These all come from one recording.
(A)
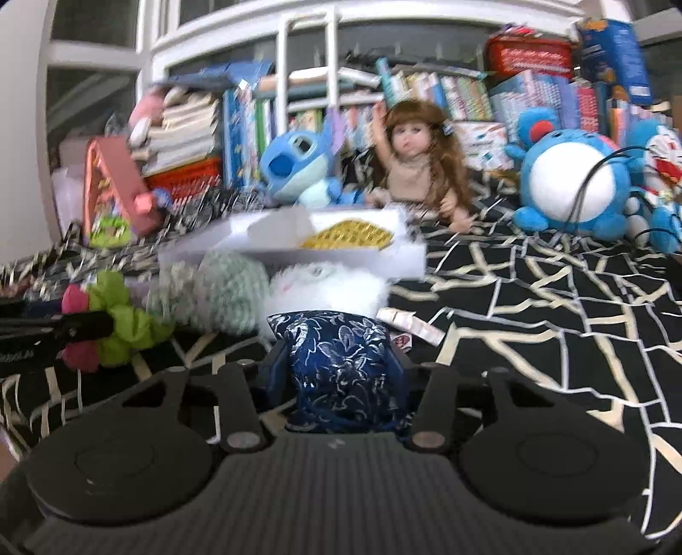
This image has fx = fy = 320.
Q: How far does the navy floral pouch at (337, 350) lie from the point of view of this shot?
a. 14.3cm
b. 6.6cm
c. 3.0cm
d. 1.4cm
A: a
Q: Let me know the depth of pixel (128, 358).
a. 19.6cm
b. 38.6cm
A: a
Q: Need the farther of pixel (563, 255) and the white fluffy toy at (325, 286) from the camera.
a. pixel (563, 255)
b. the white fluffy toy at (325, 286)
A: a
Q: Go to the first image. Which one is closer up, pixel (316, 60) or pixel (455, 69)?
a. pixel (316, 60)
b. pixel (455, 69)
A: b
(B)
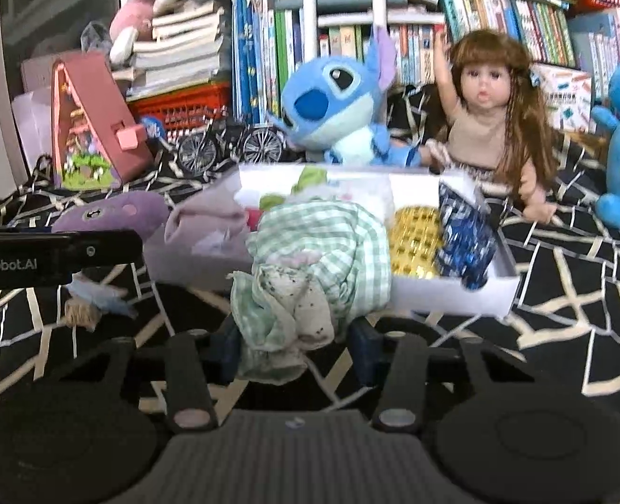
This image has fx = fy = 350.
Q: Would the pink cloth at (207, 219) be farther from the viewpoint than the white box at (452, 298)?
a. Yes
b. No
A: a
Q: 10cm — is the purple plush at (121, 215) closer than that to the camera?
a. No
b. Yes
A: a
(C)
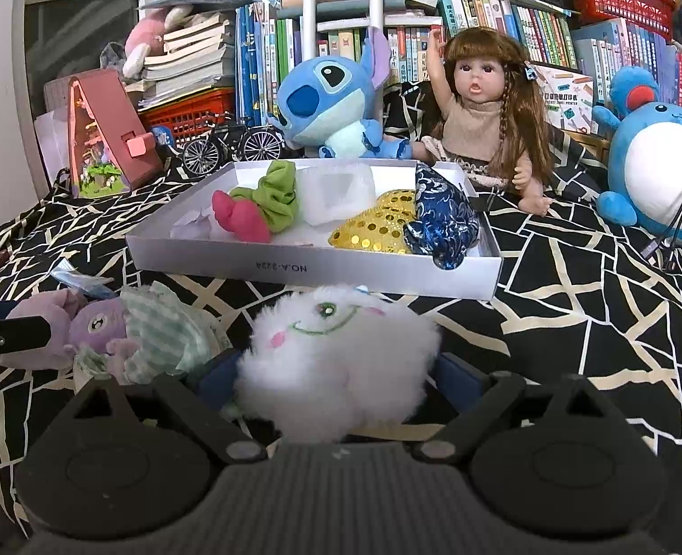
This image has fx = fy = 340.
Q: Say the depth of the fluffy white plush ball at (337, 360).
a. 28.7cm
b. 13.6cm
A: b
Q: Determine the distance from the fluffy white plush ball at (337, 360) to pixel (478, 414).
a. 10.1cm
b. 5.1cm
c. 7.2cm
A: c
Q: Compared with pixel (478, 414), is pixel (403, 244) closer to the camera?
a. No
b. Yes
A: a
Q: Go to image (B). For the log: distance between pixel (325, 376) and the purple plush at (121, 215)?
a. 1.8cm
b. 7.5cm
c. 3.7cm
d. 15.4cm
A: d
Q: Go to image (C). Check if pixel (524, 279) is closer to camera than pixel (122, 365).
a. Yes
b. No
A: b
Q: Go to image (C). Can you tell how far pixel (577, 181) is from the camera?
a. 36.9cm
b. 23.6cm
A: a
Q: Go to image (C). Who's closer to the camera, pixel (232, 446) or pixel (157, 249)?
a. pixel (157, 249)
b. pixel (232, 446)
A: b
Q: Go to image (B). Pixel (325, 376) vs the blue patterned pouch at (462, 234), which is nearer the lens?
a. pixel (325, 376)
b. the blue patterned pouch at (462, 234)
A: a
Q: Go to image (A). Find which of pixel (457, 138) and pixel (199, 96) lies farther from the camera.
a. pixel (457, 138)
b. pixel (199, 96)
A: b
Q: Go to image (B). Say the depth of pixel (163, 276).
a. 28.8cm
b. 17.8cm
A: a
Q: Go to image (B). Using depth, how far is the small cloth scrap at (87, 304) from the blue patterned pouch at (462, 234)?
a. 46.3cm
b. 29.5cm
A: b
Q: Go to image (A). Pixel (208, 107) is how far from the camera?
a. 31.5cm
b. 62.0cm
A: b
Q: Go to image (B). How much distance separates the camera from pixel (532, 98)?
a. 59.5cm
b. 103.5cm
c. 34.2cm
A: c
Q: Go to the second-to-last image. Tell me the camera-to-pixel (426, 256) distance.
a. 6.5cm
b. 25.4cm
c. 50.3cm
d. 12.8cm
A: b
